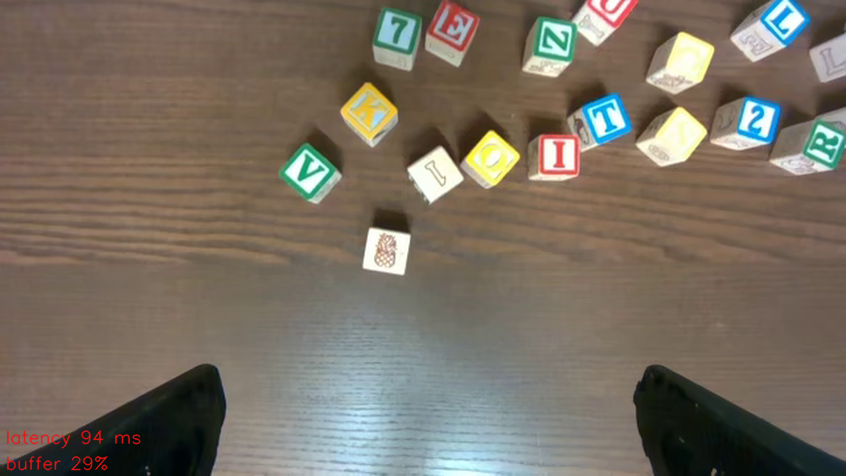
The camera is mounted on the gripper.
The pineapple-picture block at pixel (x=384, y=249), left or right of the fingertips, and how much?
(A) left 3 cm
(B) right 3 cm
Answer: A
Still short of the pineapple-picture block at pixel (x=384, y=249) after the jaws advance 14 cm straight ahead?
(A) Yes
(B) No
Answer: A
